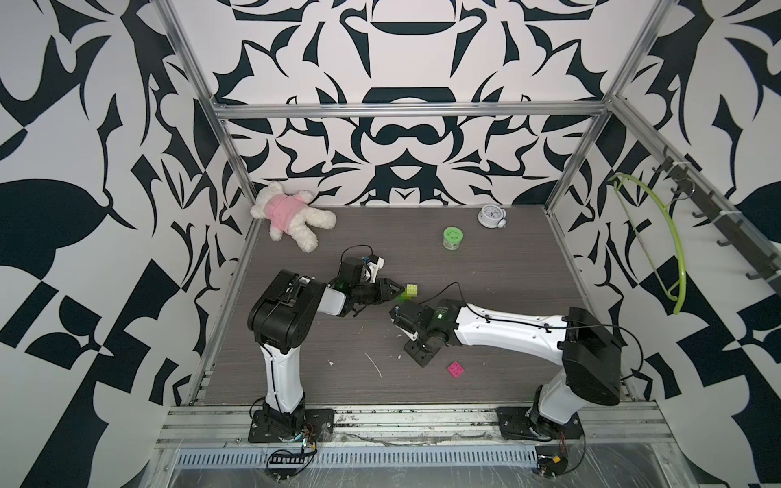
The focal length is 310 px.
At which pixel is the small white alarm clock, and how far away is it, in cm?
(492, 216), 115.6 cm
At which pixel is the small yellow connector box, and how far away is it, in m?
(550, 460), 0.716 m
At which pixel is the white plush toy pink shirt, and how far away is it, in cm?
(286, 212), 108.0 cm
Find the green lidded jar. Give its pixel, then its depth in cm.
(452, 236), 108.0 cm
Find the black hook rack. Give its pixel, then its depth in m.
(678, 172), 0.695 m
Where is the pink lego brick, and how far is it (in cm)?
(455, 369), 82.1 cm
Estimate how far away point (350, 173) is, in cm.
115.2
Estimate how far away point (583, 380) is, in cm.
44.0
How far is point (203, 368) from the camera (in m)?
0.890
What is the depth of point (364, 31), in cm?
79.9
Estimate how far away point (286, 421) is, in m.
0.638
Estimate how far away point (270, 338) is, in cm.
53.0
